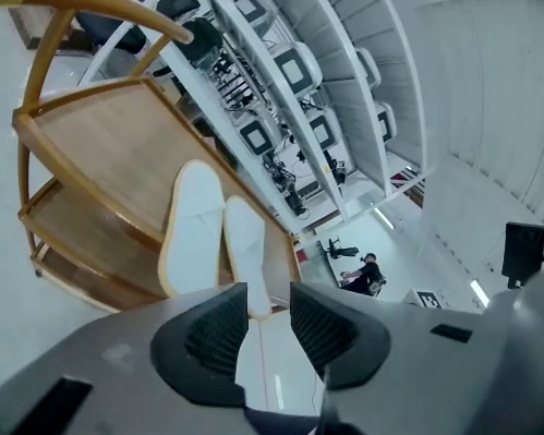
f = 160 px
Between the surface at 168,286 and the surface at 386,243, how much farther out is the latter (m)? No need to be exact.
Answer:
4.3
